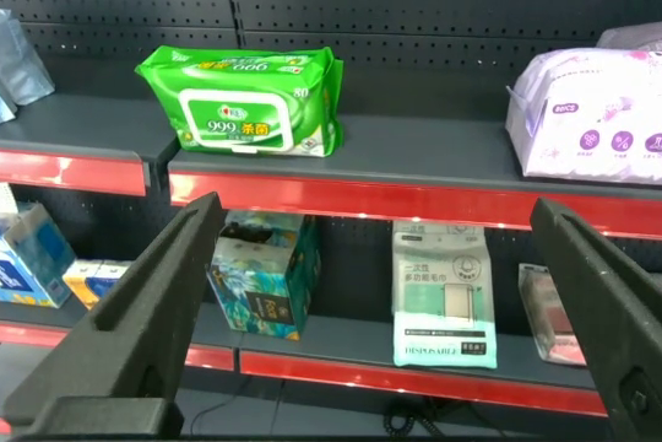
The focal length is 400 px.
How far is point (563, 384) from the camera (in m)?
0.668
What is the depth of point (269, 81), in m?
0.388
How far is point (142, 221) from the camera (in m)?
0.820
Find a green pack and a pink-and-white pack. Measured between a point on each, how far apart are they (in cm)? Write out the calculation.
Green pack: at (239, 104), depth ~ 40.1 cm
Pink-and-white pack: at (625, 123), depth ~ 37.1 cm
Offset across the image ~ 36.6 cm
Depth offset = 40.1 - 37.1 = 3.0 cm
Distance = sqrt(offset across the image**2 + depth offset**2) = sqrt(36.6**2 + 3.0**2) = 36.7 cm
